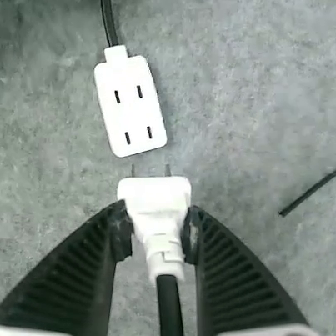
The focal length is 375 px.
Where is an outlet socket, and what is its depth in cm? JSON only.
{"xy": [129, 107], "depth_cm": 19.5}
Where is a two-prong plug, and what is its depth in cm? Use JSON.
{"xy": [153, 198], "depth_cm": 12.7}
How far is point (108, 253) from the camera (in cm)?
10.8
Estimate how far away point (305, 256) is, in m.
0.256
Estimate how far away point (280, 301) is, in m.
0.085
